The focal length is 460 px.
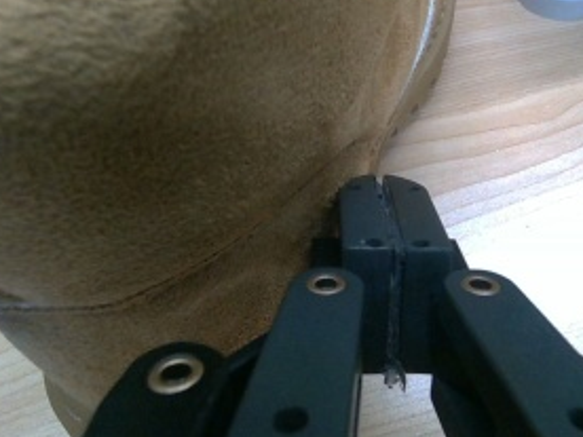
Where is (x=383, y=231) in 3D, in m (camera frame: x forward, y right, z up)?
(0.089, 0.018, -0.003)

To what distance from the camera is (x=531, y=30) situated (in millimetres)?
233

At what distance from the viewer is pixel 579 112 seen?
200mm

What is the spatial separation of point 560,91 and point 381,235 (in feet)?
0.585

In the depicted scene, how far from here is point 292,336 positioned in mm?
64

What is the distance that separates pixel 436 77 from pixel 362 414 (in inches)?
6.18

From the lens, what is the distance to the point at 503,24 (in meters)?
0.238

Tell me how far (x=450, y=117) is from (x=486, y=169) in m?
0.034

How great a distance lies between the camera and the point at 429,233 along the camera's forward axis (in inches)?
3.44

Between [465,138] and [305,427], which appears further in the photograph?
[465,138]

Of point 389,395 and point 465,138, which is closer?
point 389,395

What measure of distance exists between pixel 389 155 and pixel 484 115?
51 mm

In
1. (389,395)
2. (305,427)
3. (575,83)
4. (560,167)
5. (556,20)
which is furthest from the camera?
(556,20)

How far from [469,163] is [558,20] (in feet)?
0.383

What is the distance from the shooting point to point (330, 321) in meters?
0.067

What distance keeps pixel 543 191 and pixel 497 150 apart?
0.027m

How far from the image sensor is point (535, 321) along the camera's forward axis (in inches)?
2.46

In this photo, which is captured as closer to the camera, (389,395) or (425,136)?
(389,395)

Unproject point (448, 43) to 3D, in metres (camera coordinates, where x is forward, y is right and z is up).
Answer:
(0.227, 0.081, 0.090)

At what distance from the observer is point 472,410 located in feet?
0.218

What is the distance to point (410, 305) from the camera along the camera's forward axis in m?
0.082

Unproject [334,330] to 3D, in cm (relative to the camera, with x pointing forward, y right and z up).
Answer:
(6.5, 0.6, -1.6)

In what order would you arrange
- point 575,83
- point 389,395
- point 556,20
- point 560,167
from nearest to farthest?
point 389,395 → point 560,167 → point 575,83 → point 556,20
